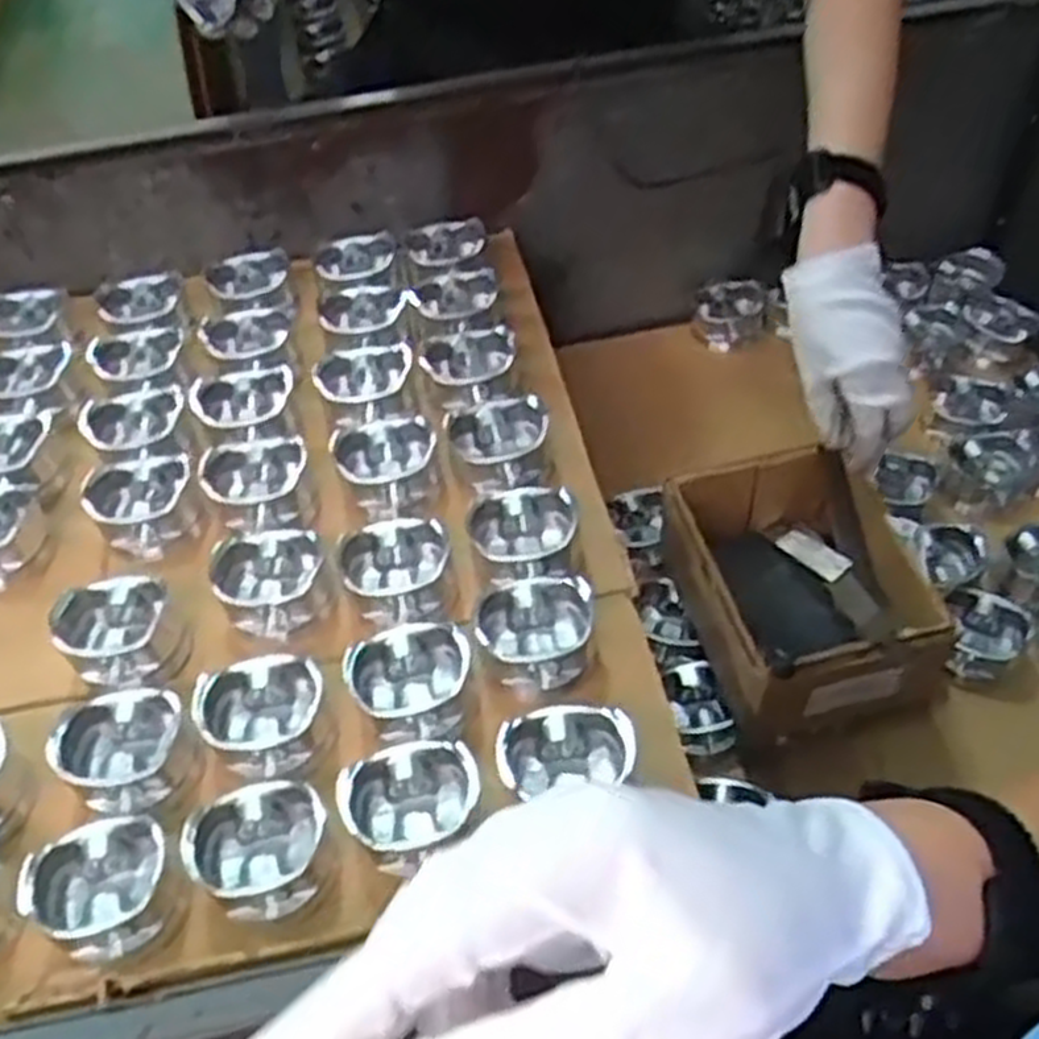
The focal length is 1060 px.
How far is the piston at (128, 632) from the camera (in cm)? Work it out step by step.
Opposite edges: (49, 632), (190, 632)
True size ≈ 9.4 cm
Size in pixels = 190 − 49 = 141 px
Distance = focal length × true size ÷ size in pixels = 1060 × 9.4 ÷ 141 = 70.7 cm
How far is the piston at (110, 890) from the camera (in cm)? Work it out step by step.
Opposite edges: (16, 910), (167, 849)
True size ≈ 9.1 cm
Size in pixels = √((167 − 16)² + (910 − 849)²) = 163 px
Distance = focal length × true size ÷ size in pixels = 1060 × 9.1 ÷ 163 = 59.2 cm
